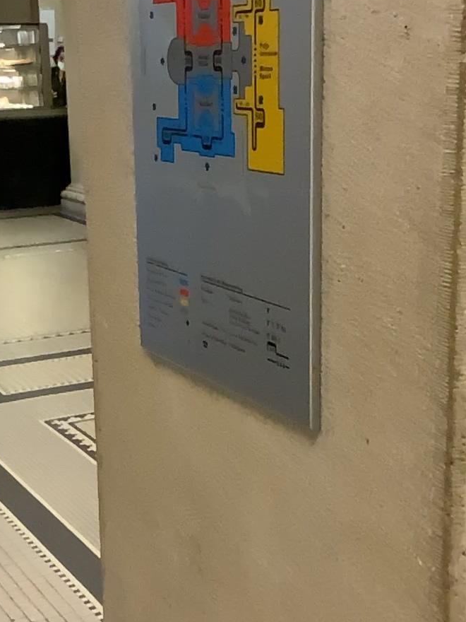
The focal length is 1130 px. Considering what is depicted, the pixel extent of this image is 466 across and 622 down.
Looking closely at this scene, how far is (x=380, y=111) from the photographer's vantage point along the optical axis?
1063 millimetres

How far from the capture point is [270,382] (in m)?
1.28

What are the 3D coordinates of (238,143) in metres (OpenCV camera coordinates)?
(0.01, -0.19, 1.27)

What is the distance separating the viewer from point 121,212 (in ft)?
5.20

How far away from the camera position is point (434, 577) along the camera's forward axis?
1.09 meters

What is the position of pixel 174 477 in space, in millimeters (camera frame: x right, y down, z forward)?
(-80, 228, 1548)

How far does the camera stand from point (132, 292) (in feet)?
5.20

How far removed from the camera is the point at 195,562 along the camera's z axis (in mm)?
1528

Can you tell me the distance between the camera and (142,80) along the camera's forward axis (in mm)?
1480

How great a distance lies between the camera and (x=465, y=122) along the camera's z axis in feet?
3.21

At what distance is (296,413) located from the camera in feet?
4.06
